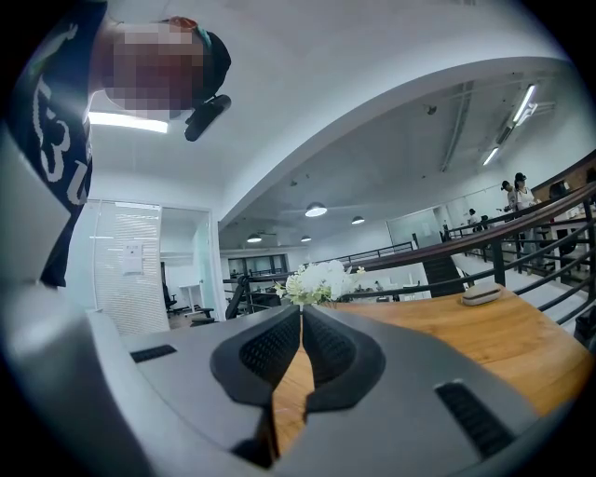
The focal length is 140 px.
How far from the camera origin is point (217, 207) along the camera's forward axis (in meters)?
2.755

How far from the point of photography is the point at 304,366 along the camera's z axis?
320 millimetres

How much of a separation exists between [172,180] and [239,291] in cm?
268.2

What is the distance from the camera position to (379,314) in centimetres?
54.4

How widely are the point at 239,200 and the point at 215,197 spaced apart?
1211 millimetres

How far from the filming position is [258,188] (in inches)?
72.86

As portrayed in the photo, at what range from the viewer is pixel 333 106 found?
1.000m

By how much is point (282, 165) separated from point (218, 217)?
1.981 meters

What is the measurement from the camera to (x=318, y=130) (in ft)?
3.606

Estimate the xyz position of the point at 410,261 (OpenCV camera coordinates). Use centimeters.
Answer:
(65.1, 14.6, 70.4)

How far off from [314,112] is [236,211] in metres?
1.996

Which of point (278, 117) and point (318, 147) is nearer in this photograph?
point (318, 147)

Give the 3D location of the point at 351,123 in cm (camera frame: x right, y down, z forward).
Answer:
(45.5, -100.0, 100.8)

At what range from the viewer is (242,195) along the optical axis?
79.42 inches

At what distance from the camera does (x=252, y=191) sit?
6.225 ft

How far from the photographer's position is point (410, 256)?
70.3 centimetres

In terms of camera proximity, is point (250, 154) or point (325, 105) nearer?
point (325, 105)

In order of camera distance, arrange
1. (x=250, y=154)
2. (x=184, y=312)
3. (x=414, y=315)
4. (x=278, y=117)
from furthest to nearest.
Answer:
(x=184, y=312)
(x=250, y=154)
(x=278, y=117)
(x=414, y=315)

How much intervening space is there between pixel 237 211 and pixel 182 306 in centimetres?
406.3

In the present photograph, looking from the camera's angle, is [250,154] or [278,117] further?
[250,154]

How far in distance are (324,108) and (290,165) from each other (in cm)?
69.7

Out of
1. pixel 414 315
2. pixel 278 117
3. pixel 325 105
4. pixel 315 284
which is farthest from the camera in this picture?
pixel 278 117

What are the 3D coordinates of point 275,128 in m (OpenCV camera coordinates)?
(-0.329, -1.443, 1.592)

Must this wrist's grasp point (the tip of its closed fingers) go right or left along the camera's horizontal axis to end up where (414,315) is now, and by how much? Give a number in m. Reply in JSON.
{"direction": "right", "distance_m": 0.466}

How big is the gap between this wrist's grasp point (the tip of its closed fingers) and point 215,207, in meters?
3.258

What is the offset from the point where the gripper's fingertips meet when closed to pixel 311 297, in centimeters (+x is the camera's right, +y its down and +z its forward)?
(3.3, 8.4, 19.5)

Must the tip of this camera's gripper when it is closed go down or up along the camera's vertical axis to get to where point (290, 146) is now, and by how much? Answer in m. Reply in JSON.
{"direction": "up", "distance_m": 1.011}
